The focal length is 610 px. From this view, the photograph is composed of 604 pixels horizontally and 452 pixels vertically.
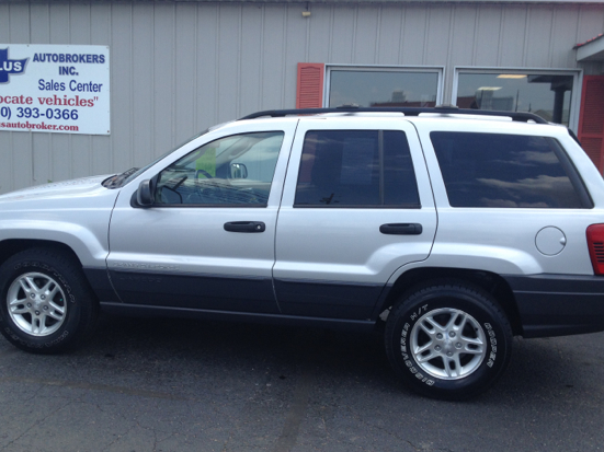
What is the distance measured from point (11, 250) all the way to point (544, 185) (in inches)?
155

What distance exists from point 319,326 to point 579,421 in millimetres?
1760

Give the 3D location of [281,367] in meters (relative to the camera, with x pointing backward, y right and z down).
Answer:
(-4.61, -0.16, 1.07)

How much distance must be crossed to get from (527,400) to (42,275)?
3601 millimetres

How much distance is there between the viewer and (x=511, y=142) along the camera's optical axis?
409cm

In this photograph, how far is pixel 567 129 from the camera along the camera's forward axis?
4195 millimetres

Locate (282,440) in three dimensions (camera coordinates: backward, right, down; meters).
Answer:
(-3.54, -0.11, 1.24)

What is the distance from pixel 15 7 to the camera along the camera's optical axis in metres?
9.36

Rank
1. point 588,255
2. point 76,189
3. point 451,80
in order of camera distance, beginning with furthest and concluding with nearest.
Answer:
point 451,80 → point 76,189 → point 588,255

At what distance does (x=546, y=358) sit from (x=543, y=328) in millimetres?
1119

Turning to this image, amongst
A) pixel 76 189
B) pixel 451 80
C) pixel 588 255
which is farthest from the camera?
pixel 451 80

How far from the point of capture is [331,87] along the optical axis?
899cm

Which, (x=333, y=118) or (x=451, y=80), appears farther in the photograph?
(x=451, y=80)

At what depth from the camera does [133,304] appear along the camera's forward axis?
4.54 metres

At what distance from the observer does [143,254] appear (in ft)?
14.4

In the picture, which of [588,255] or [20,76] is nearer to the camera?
[588,255]

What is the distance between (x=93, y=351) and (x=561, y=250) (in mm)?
3509

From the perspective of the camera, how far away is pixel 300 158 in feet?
14.0

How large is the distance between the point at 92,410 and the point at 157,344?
4.02 ft

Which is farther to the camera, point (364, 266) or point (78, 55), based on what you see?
point (78, 55)

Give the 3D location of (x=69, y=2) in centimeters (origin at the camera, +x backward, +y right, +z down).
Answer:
(-922, -351, -338)

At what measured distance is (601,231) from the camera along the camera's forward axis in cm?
383

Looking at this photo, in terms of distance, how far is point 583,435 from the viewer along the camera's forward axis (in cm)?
371
